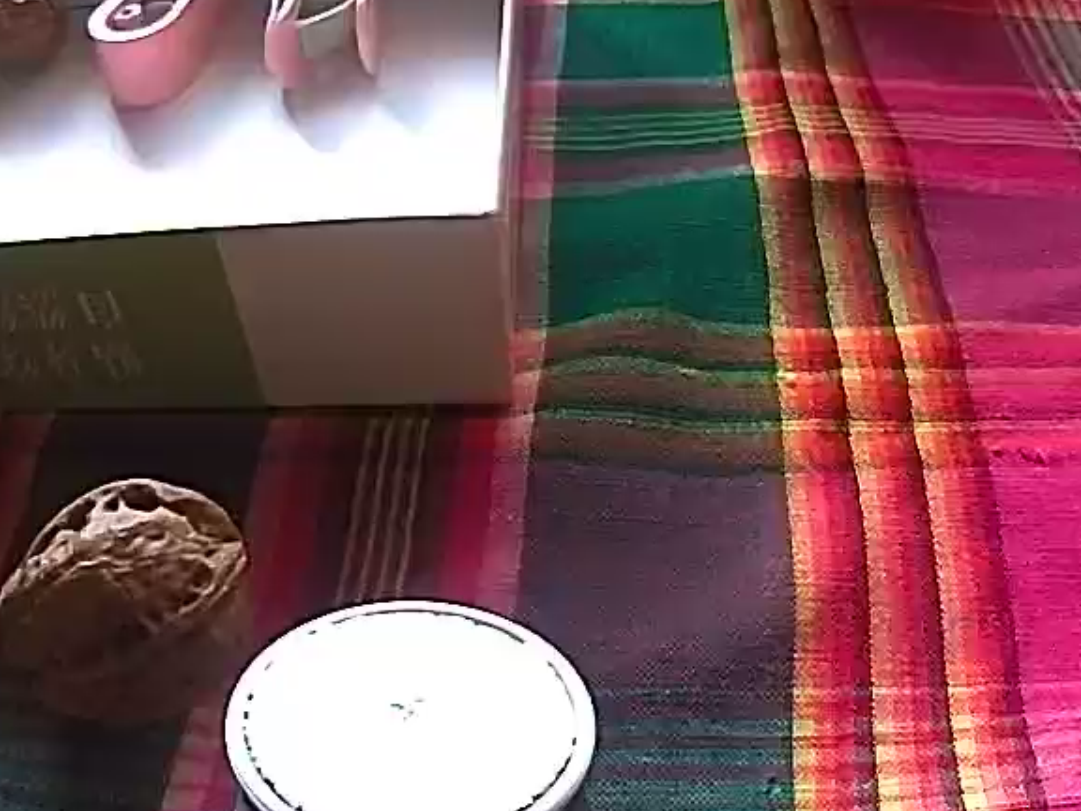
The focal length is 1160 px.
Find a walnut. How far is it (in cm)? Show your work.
Pixel: (126, 597)
Edge pixels: (121, 481), (121, 721)
Size in pixels = 721 - 481 = 240 px
True size ≈ 2.9 cm
Depth = focal length × true size / size in pixels = 1160 × 2.9 / 240 = 14.0 cm
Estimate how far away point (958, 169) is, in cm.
19.5
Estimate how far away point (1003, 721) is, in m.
0.127
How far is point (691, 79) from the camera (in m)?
0.224
